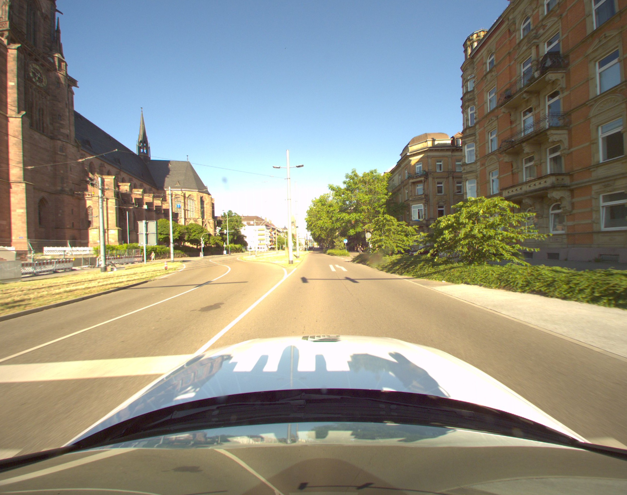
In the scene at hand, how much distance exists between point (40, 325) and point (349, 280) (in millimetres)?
9834

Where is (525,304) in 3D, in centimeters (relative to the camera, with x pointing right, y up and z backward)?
(505, -141, -571)

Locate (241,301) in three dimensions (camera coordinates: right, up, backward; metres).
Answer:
(-2.25, -1.61, -6.88)

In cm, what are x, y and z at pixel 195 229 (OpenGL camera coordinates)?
(-2945, 386, -5662)

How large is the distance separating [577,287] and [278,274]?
38.3 ft

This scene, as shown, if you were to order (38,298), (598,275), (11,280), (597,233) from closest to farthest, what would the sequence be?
1. (598,275)
2. (38,298)
3. (597,233)
4. (11,280)

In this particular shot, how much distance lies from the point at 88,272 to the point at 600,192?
37540 mm

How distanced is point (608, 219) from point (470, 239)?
34.5 ft

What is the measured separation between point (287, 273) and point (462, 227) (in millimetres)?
9095

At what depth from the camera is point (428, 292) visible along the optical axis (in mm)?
7926

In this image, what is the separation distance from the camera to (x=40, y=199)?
3677 cm

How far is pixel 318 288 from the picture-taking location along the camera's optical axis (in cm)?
903

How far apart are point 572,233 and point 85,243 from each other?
64.3m

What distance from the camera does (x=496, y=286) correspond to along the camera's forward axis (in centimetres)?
773

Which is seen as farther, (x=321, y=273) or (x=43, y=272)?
(x=43, y=272)

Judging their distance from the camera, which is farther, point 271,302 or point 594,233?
point 594,233

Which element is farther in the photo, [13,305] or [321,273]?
[321,273]

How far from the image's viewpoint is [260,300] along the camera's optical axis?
7024mm

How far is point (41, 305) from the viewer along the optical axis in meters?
7.89

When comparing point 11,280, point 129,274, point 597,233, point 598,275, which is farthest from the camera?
point 129,274

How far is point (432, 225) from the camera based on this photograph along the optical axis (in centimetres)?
1027

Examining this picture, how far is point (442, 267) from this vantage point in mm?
10340

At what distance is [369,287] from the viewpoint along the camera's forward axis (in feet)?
29.8
